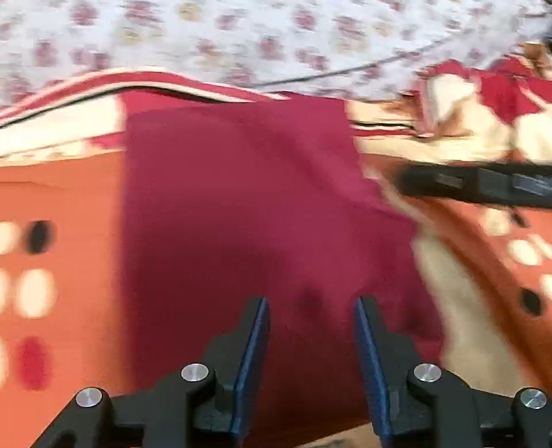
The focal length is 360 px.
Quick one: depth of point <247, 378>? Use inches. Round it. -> Depth: 3in.
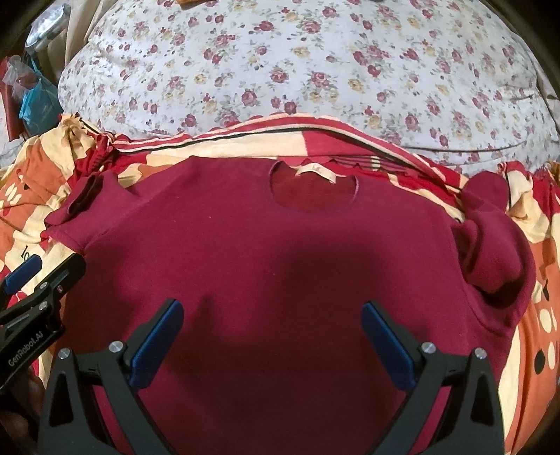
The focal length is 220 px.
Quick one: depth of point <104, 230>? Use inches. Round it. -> Depth: 6in.
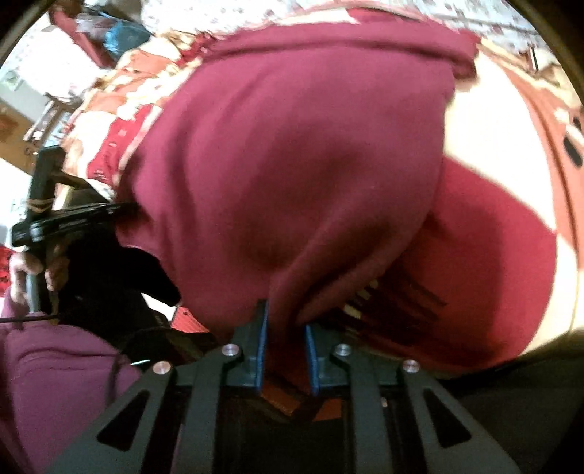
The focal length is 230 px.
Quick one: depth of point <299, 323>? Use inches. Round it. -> Depth: 4in.
